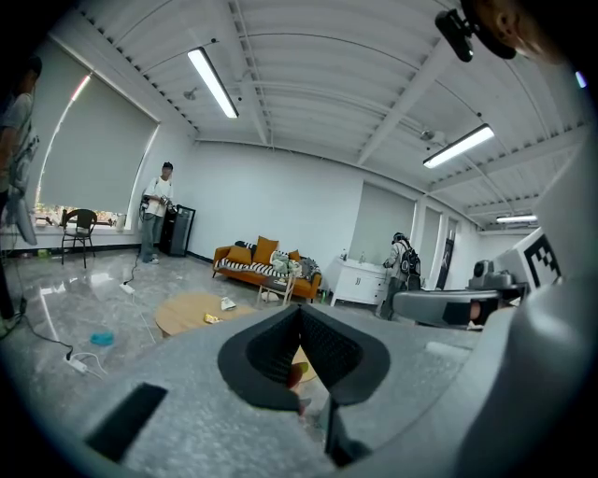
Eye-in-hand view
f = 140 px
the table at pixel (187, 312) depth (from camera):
2.1 feet
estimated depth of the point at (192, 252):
8.7 feet
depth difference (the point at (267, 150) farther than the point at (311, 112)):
3.1 feet
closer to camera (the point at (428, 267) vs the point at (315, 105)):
The point at (315, 105)
